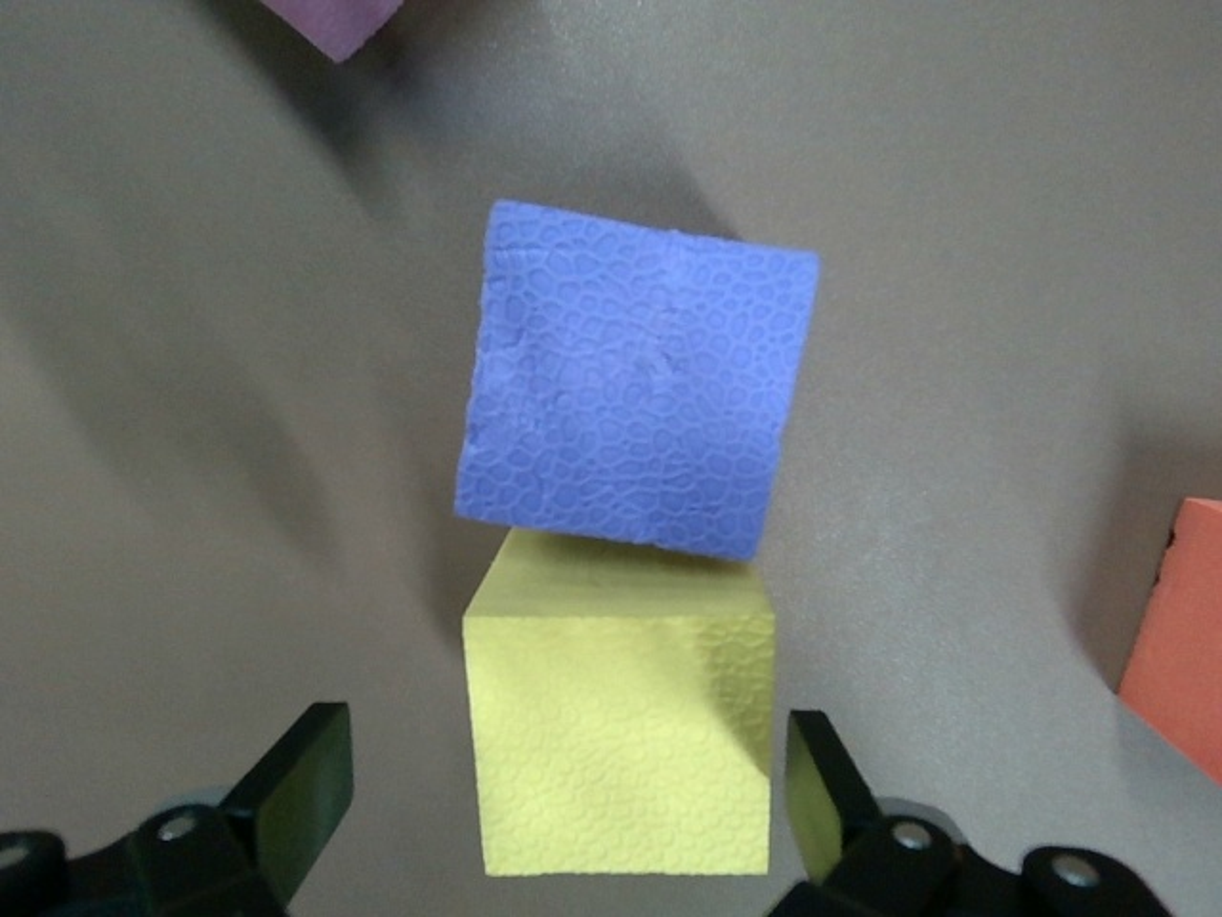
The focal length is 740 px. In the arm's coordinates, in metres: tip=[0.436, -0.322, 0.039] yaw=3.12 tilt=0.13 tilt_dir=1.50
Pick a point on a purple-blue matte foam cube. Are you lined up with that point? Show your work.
Purple-blue matte foam cube: pixel (638, 352)
Where the gripper would land: (570, 746)
Gap right in the picture ≈ 0.016 m
Gap up in the picture ≈ 0.087 m
Picture right, in the arm's axes = (cos(yaw), sin(yaw)) = (cos(3.12), sin(3.12)) = (-1.000, 0.022)
Picture up, in the arm's axes = (-sin(yaw), cos(yaw)) = (-0.022, -1.000)
Move = gap right × picture right + gap up × picture up = 0.016 × (-1.000, 0.022) + 0.087 × (-0.022, -1.000) = (-0.018, -0.087) m
Target = tip + move = (0.436, -0.322) + (-0.018, -0.087) = (0.418, -0.409) m
Distance to move = √((-0.018)² + (-0.087)²) = 0.089 m
Lined up (within 0.02 m)? 0.089 ≥ 0.02, so no
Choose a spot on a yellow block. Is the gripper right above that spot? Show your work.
Yellow block: pixel (621, 658)
Where the gripper would land: (570, 746)
Gap right in the picture ≈ 0.012 m
Gap up in the picture ≈ 0.029 m
Picture right, in the arm's axes = (cos(yaw), sin(yaw)) = (cos(3.12), sin(3.12)) = (-1.000, 0.022)
Picture up, in the arm's axes = (-sin(yaw), cos(yaw)) = (-0.022, -1.000)
Move = gap right × picture right + gap up × picture up = 0.012 × (-1.000, 0.022) + 0.029 × (-0.022, -1.000) = (-0.013, -0.029) m
Target = tip + move = (0.436, -0.322) + (-0.013, -0.029) = (0.423, -0.351) m
Distance to move = √((-0.013)² + (-0.029)²) = 0.032 m
Lined up (within 0.02 m)? 0.032 ≥ 0.02, so no
